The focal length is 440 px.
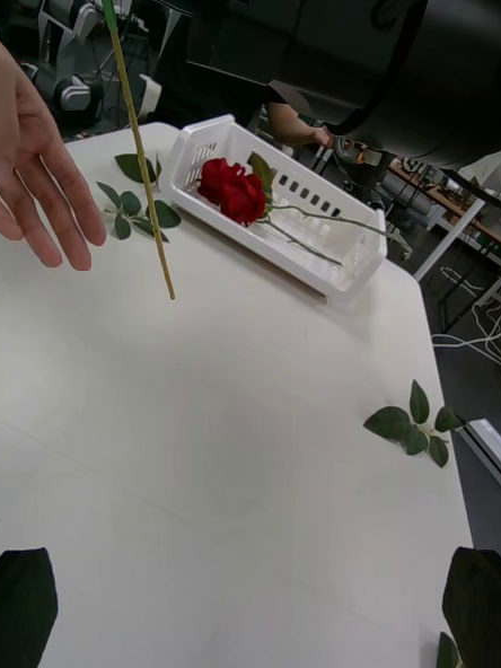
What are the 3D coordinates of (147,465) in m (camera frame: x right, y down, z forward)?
(-0.084, 0.107, 0.359)

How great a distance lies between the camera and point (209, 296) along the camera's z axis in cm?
58.9

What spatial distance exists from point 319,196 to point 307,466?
2.079ft

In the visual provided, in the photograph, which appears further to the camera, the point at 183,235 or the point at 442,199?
the point at 442,199

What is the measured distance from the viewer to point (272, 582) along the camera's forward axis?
1.094ft

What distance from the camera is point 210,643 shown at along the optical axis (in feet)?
0.93

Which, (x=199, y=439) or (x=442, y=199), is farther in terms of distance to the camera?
(x=442, y=199)

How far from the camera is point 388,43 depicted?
0.17 m

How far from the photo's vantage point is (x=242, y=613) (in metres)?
0.31

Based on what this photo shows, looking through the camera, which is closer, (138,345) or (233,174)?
(138,345)

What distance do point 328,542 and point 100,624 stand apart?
202 millimetres

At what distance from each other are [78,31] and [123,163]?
173.2 cm

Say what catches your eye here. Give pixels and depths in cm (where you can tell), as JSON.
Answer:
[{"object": "thin stem", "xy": [140, 152]}, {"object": "red flower", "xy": [234, 191], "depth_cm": 75.7}]

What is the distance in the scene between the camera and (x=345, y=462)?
1.553 ft

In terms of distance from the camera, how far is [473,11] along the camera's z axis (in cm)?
16.6

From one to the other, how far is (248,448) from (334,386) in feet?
0.62

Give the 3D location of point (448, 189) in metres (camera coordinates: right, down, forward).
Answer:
(1.335, -0.980, 2.982)

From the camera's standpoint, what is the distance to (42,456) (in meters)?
0.32
